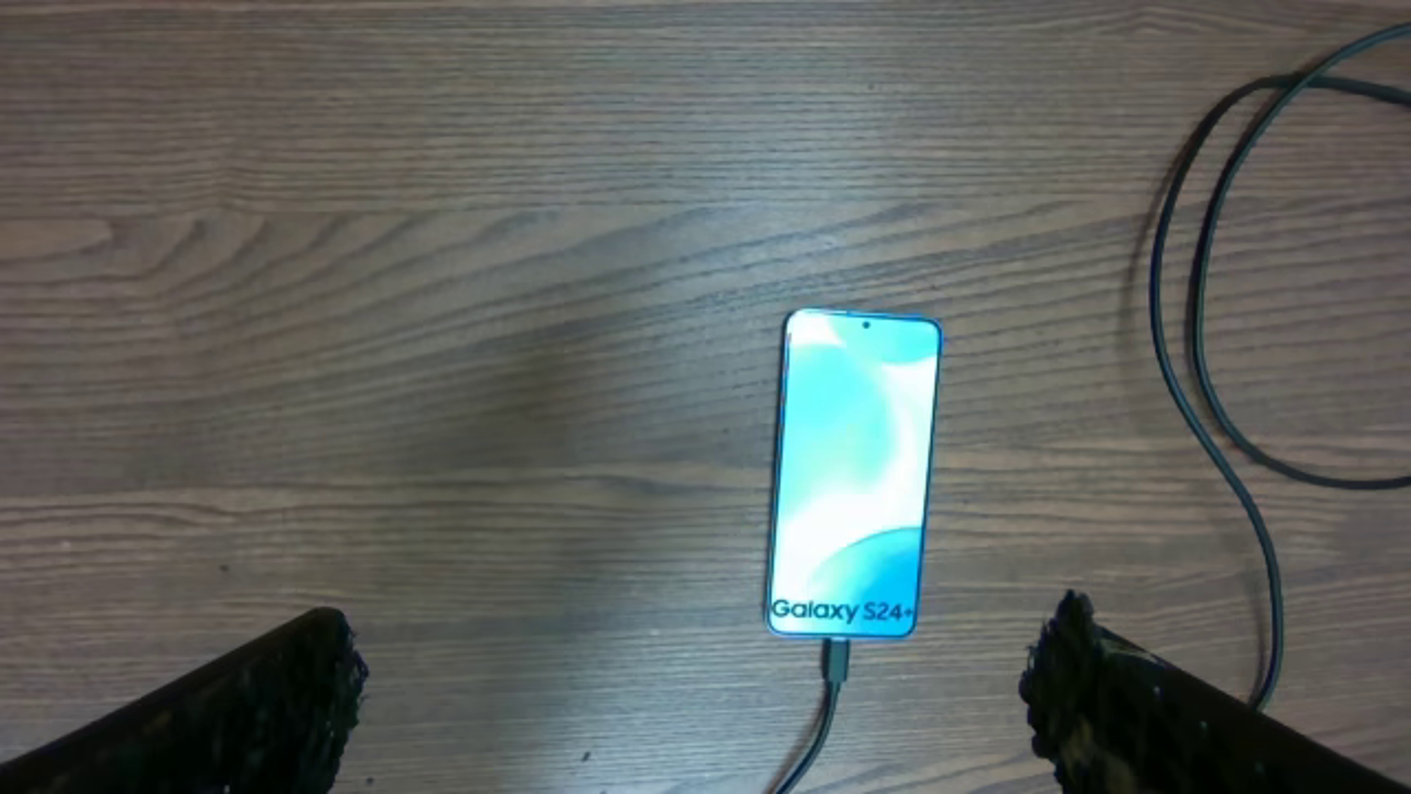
Would you say the phone is wider than 4 centimetres? Write 1 for yes and 0 for no.
Answer:
1
Could you tell me how long the phone is in the real world? No need to be exact. Say it as you would aloud.
Answer:
Sixteen centimetres
What is the depth value of the phone? No need to be exact. Say it as you would aloud.
Answer:
Thirty-four centimetres
